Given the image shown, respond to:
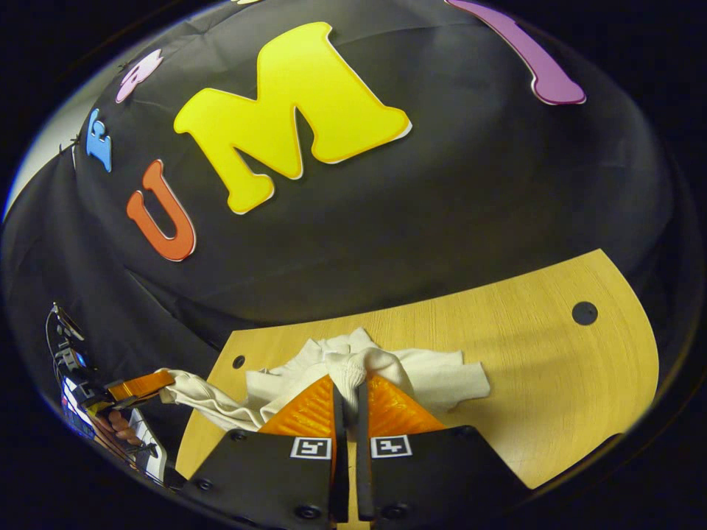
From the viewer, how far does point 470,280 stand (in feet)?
1.491

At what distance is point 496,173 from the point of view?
300 mm

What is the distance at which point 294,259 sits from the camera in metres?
0.485

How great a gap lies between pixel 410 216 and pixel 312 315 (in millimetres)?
392

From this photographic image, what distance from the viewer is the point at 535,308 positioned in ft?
1.129

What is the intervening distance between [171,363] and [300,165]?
3.369ft

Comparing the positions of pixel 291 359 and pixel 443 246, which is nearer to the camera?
pixel 443 246

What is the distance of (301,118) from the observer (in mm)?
291

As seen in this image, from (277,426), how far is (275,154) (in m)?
0.399

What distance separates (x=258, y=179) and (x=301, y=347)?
0.445 m

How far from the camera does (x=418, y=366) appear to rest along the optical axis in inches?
14.28

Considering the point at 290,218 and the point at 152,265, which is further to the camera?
the point at 152,265

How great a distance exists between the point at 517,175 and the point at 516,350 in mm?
330

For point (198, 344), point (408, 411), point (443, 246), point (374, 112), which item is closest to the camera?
point (408, 411)

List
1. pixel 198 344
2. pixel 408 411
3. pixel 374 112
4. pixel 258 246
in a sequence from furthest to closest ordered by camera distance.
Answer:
pixel 198 344
pixel 258 246
pixel 374 112
pixel 408 411

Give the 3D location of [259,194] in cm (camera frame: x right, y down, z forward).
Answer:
(-17.1, -14.7, 39.2)

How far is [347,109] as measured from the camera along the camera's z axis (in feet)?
0.900

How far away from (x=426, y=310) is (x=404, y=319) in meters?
0.052

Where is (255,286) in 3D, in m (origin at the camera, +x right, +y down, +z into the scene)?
(-0.253, 0.063, 0.569)

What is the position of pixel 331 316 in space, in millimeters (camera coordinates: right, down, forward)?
(-58, 153, 600)

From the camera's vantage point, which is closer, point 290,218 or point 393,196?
point 393,196

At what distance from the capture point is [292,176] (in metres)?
0.361

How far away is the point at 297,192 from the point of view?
382 millimetres
